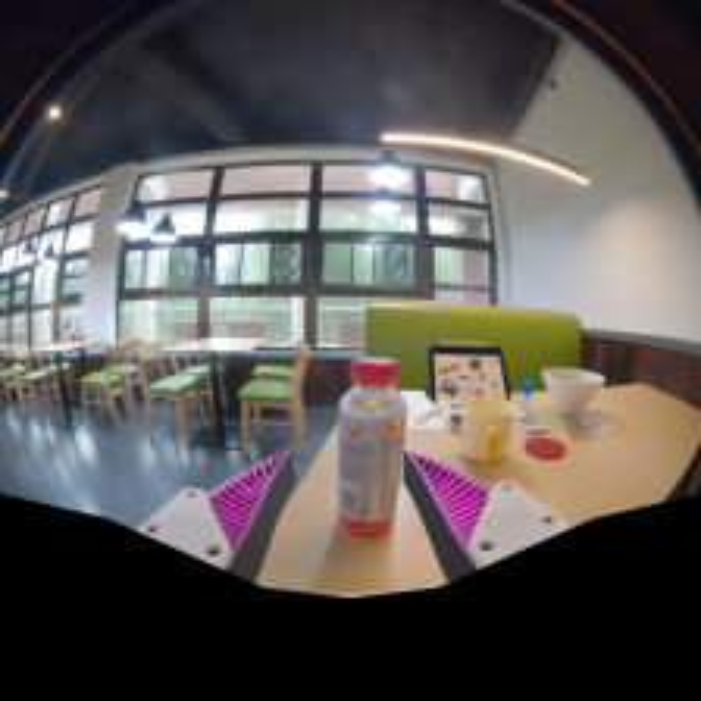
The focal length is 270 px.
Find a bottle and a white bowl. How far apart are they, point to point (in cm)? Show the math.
Bottle: at (370, 449), depth: about 22.0 cm
White bowl: at (571, 392), depth: about 48.1 cm
Difference across the image: about 50.2 cm
Depth difference = 48.1 - 22.0 = 26.1 cm
Total distance = sqrt(difference across the image^2 + depth difference^2) = sqrt(50.2^2 + 26.1^2) = 56.6 cm
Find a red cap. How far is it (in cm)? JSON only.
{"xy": [373, 373], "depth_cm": 22.8}
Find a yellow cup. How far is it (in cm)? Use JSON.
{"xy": [486, 430], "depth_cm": 36.8}
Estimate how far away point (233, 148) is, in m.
2.440
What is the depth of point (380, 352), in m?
1.363
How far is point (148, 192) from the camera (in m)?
2.483
